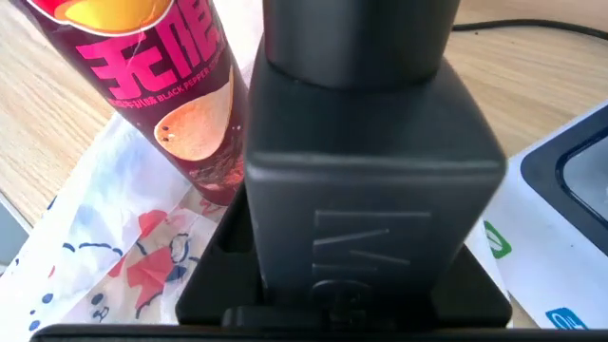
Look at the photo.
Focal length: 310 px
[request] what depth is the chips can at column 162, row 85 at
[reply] 12.6 centimetres
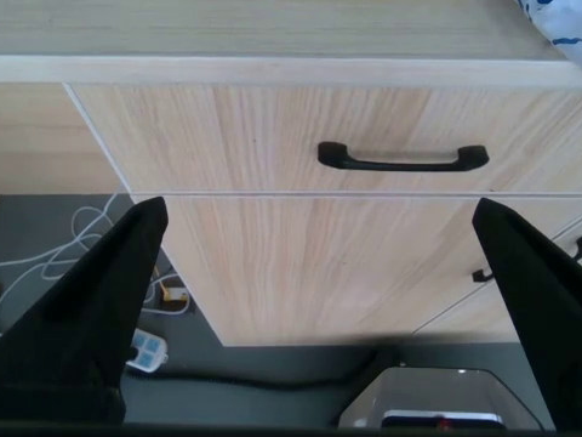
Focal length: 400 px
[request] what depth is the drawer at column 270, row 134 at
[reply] 26.6 centimetres
